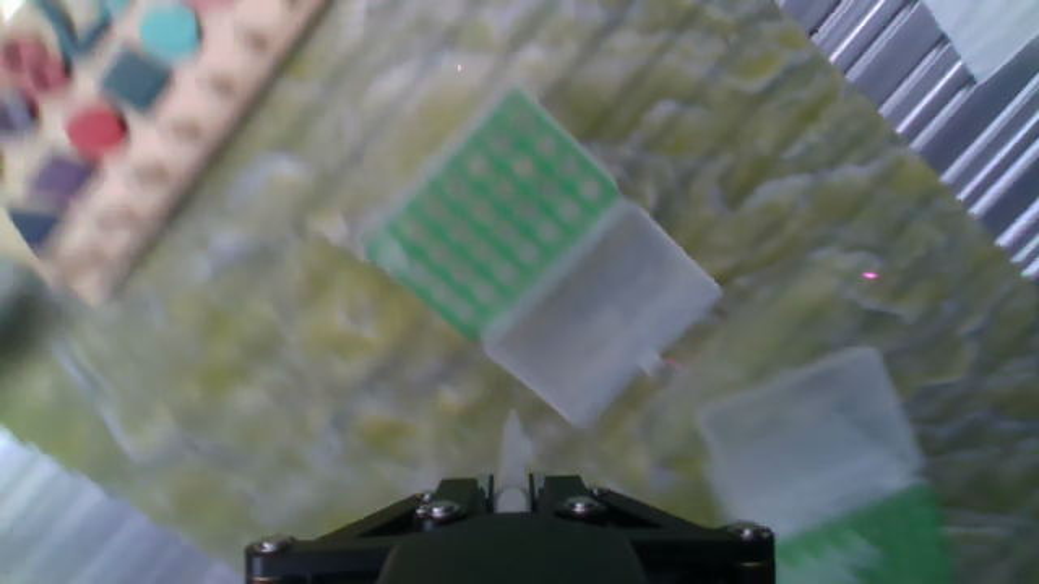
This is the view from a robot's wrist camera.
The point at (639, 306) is 11 cm above the table.
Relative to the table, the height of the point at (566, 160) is 13 cm.
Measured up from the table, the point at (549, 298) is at 13 cm.
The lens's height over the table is 53 cm.
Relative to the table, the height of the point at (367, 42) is 0 cm.
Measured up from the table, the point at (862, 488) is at 12 cm.
